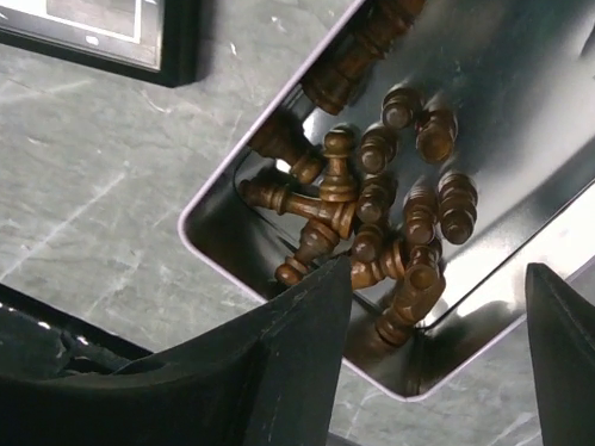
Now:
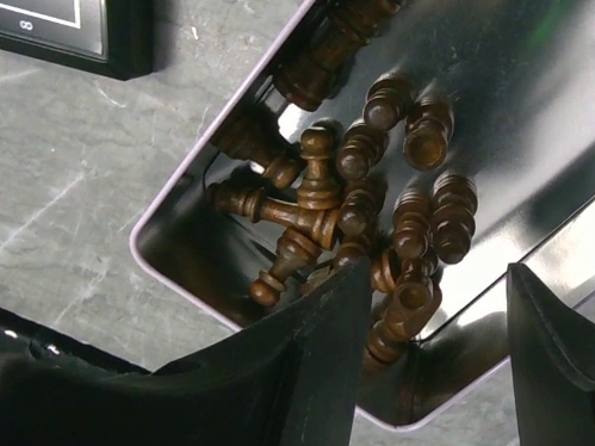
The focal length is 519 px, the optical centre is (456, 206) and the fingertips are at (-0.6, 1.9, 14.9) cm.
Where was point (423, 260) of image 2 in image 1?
[430, 248]
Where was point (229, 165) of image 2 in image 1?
[258, 164]
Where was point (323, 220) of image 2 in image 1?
[342, 211]
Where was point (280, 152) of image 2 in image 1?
[305, 152]
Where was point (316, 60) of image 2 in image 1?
[341, 70]
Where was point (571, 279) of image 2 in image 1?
[563, 270]
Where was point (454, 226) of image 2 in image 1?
[459, 212]
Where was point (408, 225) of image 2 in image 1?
[417, 215]
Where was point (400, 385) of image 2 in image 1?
[407, 367]
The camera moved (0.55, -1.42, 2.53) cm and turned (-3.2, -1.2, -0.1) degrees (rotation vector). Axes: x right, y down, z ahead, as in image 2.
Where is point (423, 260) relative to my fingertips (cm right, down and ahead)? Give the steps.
In image 1: (430, 248)
Lens distortion: small
Without the rotation = (430, 248) rotated by (3.2, 1.2, 0.1) degrees = (441, 219)
Parallax in y = 219 - 260 = -41 px
Pixels from centre = 219 - 206 = 13 px
Depth = (focal length × move down - pixels from centre × move ahead) / parallax = (519 × (-1.42) - 13 × 2.53) / (-41) = (-736.98 - 32.89) / (-41) = -769.87 / (-41) = 18.8 cm
Right of the camera = (x - centre x) × depth / focal length = (423 - 456) × 18.8 / 519 = -1.2 cm
Down from the camera = (y - centre y) × depth / focal length = (260 - 206) × 18.8 / 519 = 2.0 cm
From the fingertips = (right, down, depth) - fingertips = (-1.2, 2.0, 18.8) - (-0.6, 1.9, 14.9) = (-0.6, 0.1, 3.9) cm
Between the fingers? no
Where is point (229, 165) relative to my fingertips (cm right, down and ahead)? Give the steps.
In image 1: (258, 164)
Lens distortion: small
Without the rotation = (258, 164) rotated by (3.2, 1.2, 0.1) degrees = (269, 135)
Parallax in x = 269 - 229 = 40 px
Pixels from centre = 269 - 456 = -187 px
Depth = (focal length × move right - pixels from centre × move ahead) / parallax = (519 × 0.55 - (-187) × 2.53) / 40 = (285.45 - (-473.11)) / 40 = 758.56 / 40 = 19.0 cm
Right of the camera = (x - centre x) × depth / focal length = (229 - 456) × 19.0 / 519 = -8.3 cm
Down from the camera = (y - centre y) × depth / focal length = (165 - 206) × 19.0 / 519 = -1.5 cm
From the fingertips = (right, down, depth) - fingertips = (-8.3, -1.5, 19.0) - (-0.6, 1.9, 14.9) = (-7.7, -3.4, 4.1) cm
Between the fingers? no
